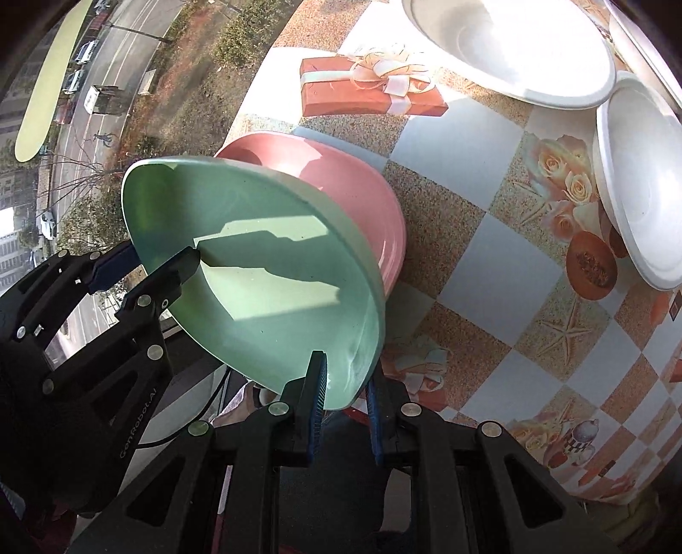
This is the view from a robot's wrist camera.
How far away from the viewer does the spot at (x=468, y=372) sit?
(a) 8 inches
(b) 4 inches
(c) 16 inches
(d) 33 inches

a

Check whether the distance from the camera to the spot at (x=521, y=209) exceeds 3 inches.
(a) No
(b) Yes

b

Which is nearer to us in this shot, the spot at (x=532, y=307) or the spot at (x=196, y=477)?
(a) the spot at (x=196, y=477)
(b) the spot at (x=532, y=307)

a

